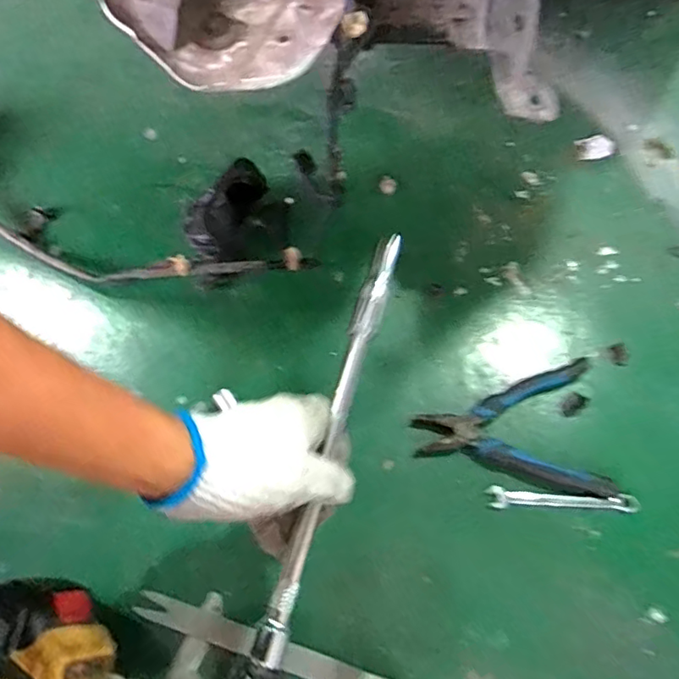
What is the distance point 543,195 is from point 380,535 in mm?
430

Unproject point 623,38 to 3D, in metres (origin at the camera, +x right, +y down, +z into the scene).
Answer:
(0.383, -0.406, 0.773)

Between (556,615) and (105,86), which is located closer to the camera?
(556,615)

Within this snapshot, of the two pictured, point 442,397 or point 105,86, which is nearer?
point 442,397

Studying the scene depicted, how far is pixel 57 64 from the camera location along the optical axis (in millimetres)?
739

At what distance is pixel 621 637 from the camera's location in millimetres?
503

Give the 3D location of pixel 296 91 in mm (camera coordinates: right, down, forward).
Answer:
(-53, -310, 716)

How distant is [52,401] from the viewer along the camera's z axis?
0.27 m

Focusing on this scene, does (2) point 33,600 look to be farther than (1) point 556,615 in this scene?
No

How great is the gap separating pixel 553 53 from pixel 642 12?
0.491 feet

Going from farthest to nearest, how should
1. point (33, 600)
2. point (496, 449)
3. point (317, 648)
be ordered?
point (496, 449), point (317, 648), point (33, 600)

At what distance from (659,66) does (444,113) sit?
30.3 centimetres

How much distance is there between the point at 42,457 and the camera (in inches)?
11.01

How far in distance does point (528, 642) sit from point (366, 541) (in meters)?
0.16

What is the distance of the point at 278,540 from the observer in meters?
0.39

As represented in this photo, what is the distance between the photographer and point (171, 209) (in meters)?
0.66

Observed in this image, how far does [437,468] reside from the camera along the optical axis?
1.814 ft

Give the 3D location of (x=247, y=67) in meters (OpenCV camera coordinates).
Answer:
(-0.064, -0.190, 0.401)

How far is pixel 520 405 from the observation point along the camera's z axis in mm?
573

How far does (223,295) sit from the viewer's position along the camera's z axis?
2.048ft

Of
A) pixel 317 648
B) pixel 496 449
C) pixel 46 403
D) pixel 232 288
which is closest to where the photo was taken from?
pixel 46 403

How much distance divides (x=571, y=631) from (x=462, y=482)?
0.15 meters

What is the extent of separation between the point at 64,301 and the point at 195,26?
0.34 meters
